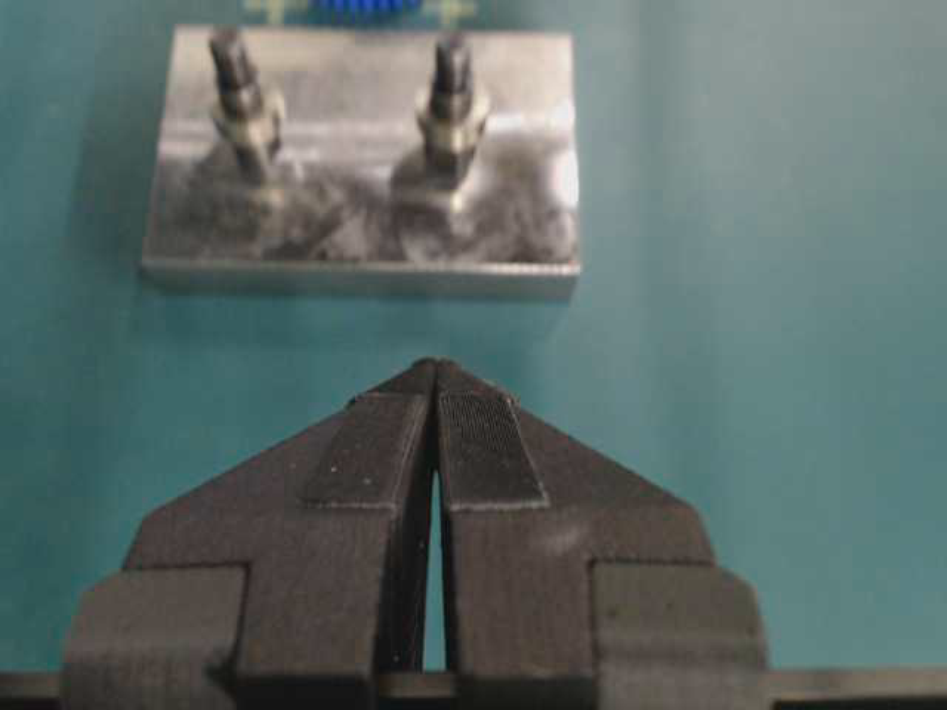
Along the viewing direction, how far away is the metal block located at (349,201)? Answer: It's roughly 33.5 cm from the lens.
